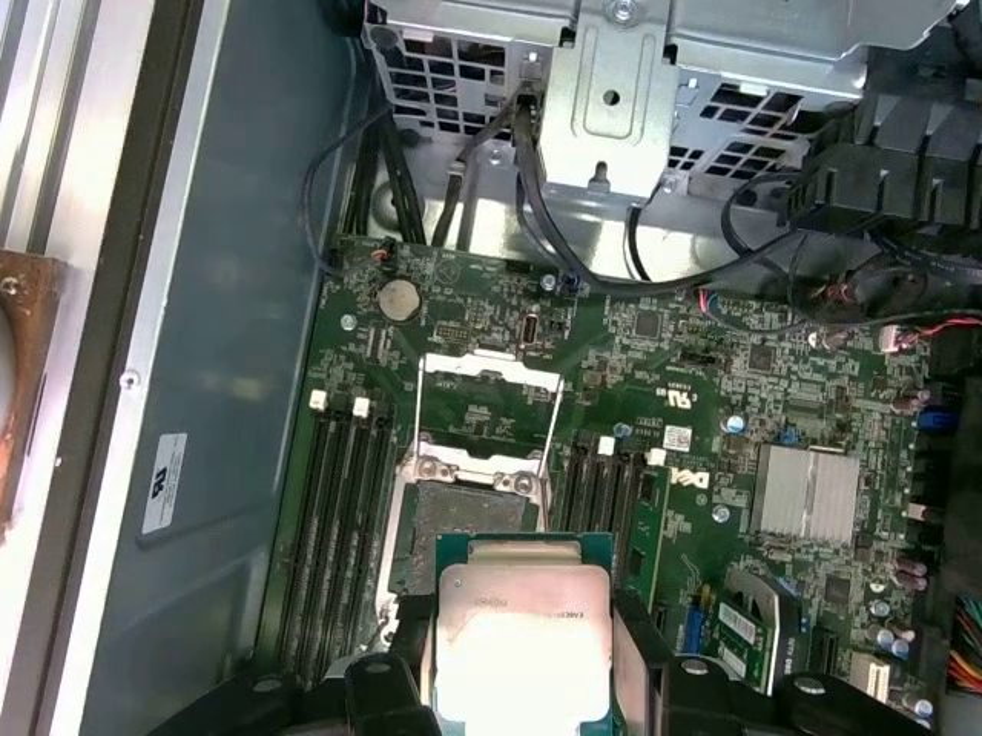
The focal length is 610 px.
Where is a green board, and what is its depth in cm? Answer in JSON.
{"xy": [655, 376], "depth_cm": 30.0}
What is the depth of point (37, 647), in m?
0.143
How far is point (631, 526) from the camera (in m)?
0.287
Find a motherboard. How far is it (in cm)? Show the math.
Position in the image: (482, 394)
Edge pixels: (287, 458), (909, 485)
Size in pixels = √((909 − 287)² + (485 − 458)²) = 623 px
Actual size ≈ 30.4 cm
Distance from the camera = focal length × actual size ÷ size in pixels = 610 × 30.4 ÷ 623 = 29.8 cm
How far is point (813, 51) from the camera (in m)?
0.228
